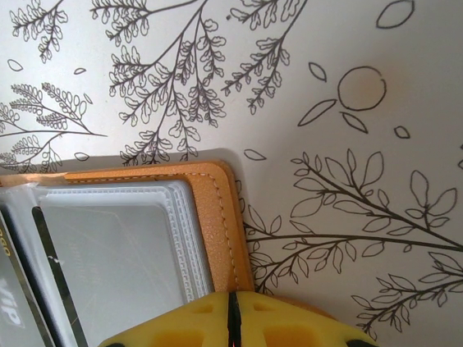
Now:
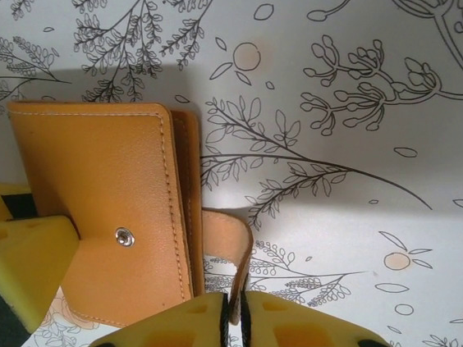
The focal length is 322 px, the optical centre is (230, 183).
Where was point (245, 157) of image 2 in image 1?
[353, 239]
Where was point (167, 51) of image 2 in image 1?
[232, 88]
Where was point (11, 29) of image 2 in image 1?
[40, 74]
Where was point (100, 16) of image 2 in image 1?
[141, 48]
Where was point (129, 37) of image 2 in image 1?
[179, 72]
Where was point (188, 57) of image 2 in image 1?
[264, 94]
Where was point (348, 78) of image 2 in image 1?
out of view
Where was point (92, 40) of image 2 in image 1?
[131, 80]
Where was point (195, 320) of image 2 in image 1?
on the gripper
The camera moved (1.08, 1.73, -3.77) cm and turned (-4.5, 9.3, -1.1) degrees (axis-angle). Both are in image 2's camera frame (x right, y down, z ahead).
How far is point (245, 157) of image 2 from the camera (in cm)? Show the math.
Same point in image 1: (353, 239)
Lens distortion: small
Corrected for the turn = (353, 239) rotated by (4.5, -9.3, 1.1) degrees = (294, 213)
Disparity in y = 213 - 157 = 56 px
Pixels from centre = 213 - 183 = 30 px
Depth = (focal length * move down - pixels from centre * move ahead) / disparity = (322 * 1.73 - 30 * (-3.77)) / 56 = (557.06 - (-113.1)) / 56 = 670.16 / 56 = 12.0 cm
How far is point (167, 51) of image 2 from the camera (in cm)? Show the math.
Same point in image 1: (232, 88)
Lens distortion: small
Corrected for the turn = (232, 88) rotated by (4.5, -9.3, 1.1) degrees = (181, 58)
Disparity in x = 181 - 167 = 14 px
Pixels from centre = 181 - 230 = -49 px
Depth = (focal length * move right - pixels from centre * move ahead) / disparity = (322 * 1.08 - (-49) * (-3.77)) / 14 = (347.76 - 184.73) / 14 = 163.03 / 14 = 11.6 cm
